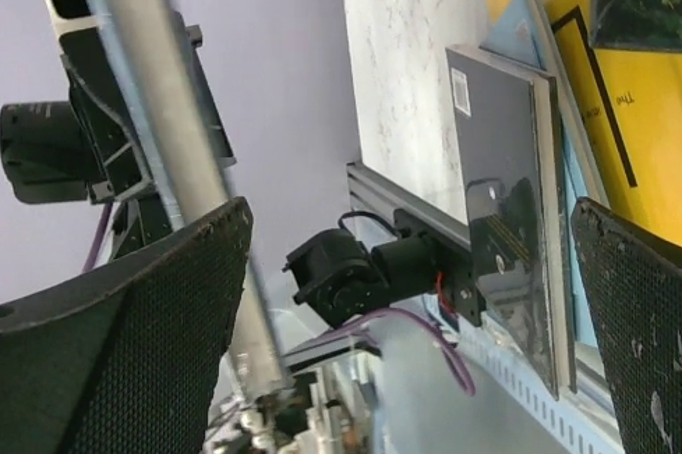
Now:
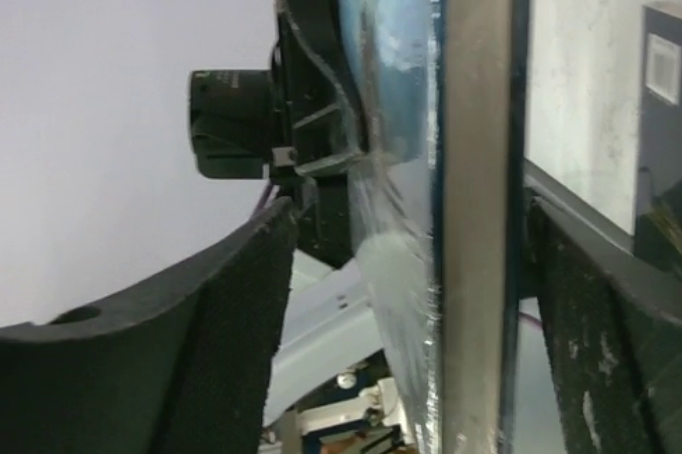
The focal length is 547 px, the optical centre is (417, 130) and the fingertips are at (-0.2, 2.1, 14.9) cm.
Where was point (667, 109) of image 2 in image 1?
[467, 121]
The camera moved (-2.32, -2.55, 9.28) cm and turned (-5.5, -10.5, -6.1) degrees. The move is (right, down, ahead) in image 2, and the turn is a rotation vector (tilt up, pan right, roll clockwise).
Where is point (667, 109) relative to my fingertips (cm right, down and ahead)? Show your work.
Same point in image 1: (467, 121)
Lens distortion: small
Without the rotation = (467, 121) rotated by (5.5, 10.5, 6.1) degrees = (575, 78)
Disparity in x = 575 − 667 = -92 px
Pixels from centre = 575 − 417 = 158 px
Depth = (focal length × move right − pixels from centre × move ahead) ÷ disparity = (547 × (-2.32) − 158 × 9.28) ÷ (-92) = (-1269.04 − 1466.24) ÷ (-92) = -2735.28 ÷ (-92) = 29.7 cm
Right of the camera = (x − centre x) × depth ÷ focal length = (667 − 417) × 29.7 ÷ 547 = 13.6 cm
Down from the camera = (y − centre y) × depth ÷ focal length = (109 − 130) × 29.7 ÷ 547 = -1.1 cm
From the fingertips = (right, down, depth) − fingertips = (13.6, -1.1, 29.7) − (-0.2, 2.1, 14.9) = (13.8, -3.2, 14.8) cm
Is that point where the fingertips would close? no
